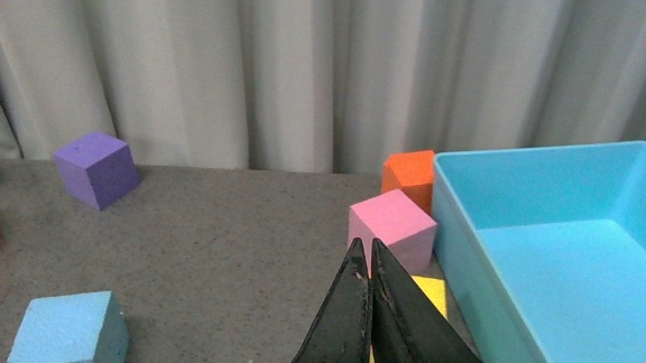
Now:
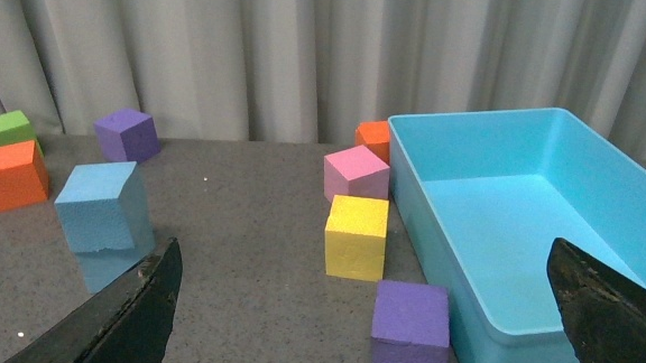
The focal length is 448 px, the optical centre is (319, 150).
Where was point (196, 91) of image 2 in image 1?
[184, 110]
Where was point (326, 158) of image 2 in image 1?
[353, 209]
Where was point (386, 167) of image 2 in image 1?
[432, 223]
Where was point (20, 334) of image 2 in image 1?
out of view
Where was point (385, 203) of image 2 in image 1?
[440, 284]
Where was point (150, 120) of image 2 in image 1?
[126, 148]
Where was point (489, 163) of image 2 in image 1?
[552, 206]
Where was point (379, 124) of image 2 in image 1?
[414, 156]
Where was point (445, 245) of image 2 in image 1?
out of view
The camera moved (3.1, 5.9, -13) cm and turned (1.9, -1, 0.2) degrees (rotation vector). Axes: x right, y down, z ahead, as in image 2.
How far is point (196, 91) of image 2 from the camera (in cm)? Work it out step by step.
Same point in image 1: (184, 110)
Lens distortion: small
Corrected for the turn = (184, 110) rotated by (-1.9, 1, -0.2) degrees = (193, 126)
Shift in y = 126 - 91 = 35 px
Pixels from centre = 126 - 150 = -24 px
Depth = (focal length * move down - pixels from centre * move ahead) / shift = (448 * 5.9 - (-24) * (-13)) / 35 = (2643.2 - 312) / 35 = 2331.2 / 35 = 66.6 cm
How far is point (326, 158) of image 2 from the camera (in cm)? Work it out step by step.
Same point in image 1: (353, 209)
Lens distortion: small
Corrected for the turn = (353, 209) rotated by (-1.9, 1, -0.2) degrees = (361, 224)
Shift in y = 224 - 158 = 66 px
Pixels from centre = 224 - 150 = 74 px
Depth = (focal length * move down - pixels from centre * move ahead) / shift = (448 * 5.9 - 74 * (-13)) / 66 = (2643.2 - (-962)) / 66 = 3605.2 / 66 = 54.6 cm
